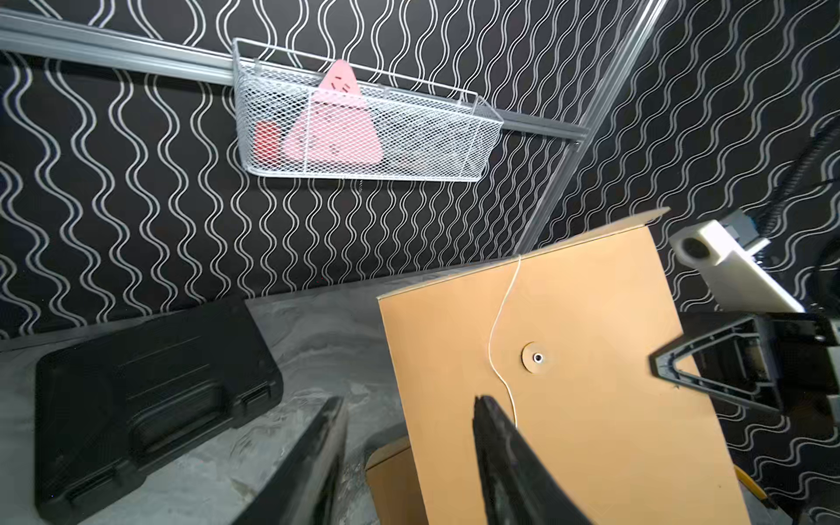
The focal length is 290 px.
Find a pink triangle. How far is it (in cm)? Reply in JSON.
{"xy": [334, 130], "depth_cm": 36.2}
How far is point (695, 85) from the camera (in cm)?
62.7
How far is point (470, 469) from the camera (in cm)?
22.6
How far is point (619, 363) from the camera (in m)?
0.234
